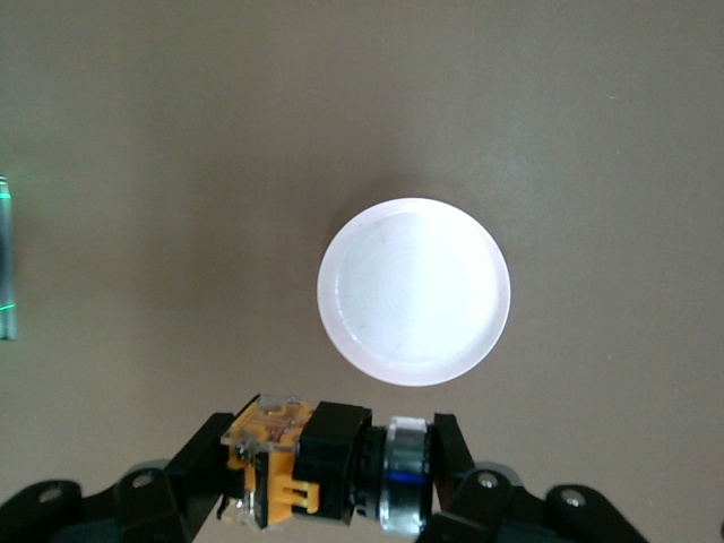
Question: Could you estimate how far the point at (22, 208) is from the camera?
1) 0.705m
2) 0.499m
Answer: 2) 0.499m

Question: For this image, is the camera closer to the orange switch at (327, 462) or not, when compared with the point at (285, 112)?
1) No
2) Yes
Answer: 2) Yes

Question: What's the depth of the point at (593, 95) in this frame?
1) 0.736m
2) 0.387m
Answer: 2) 0.387m

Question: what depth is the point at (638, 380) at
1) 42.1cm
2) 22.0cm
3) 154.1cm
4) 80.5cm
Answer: 1) 42.1cm

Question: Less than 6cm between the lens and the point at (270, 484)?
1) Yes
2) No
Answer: 2) No

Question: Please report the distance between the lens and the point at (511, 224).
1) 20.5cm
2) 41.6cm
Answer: 2) 41.6cm

